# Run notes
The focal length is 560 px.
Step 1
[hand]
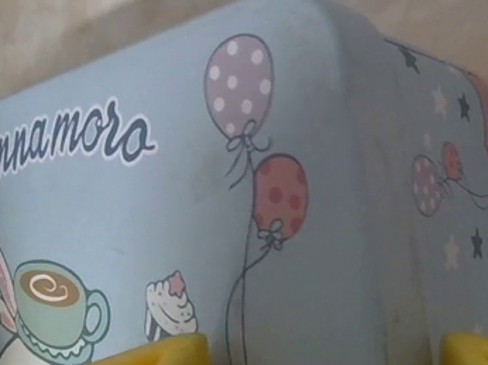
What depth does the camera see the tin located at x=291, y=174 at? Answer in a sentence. It's about 8 cm away.
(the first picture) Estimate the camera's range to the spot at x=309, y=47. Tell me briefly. Maybe 8 cm.
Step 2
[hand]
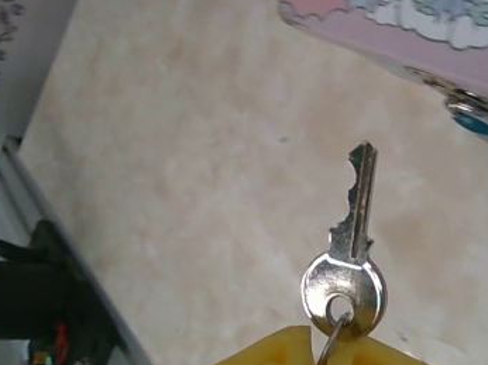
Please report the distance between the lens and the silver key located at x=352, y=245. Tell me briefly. Roughly 9 cm from the viewpoint.
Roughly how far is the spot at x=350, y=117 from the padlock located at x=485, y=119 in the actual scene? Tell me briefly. 10 cm
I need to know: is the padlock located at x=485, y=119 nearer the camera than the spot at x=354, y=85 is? yep
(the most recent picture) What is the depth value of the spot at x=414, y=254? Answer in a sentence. I'd estimate 25 cm.
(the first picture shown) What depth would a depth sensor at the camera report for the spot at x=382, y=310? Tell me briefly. Depth: 8 cm.
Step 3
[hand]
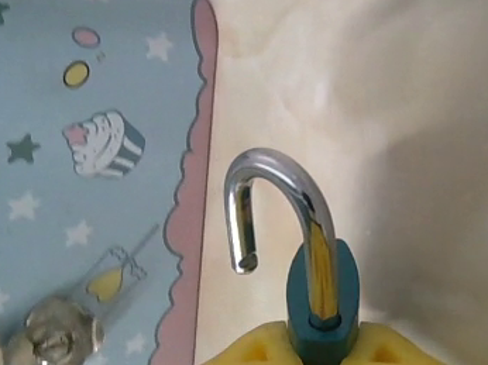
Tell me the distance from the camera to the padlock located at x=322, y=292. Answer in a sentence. The padlock located at x=322, y=292 sits about 8 cm away.
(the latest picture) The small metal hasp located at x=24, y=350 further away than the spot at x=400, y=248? yep
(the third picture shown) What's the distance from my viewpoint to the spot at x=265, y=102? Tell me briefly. Close to 13 cm.
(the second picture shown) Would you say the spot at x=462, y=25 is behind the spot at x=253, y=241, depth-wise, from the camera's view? nope
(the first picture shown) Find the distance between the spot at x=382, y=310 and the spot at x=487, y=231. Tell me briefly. Straight line: 6 cm.
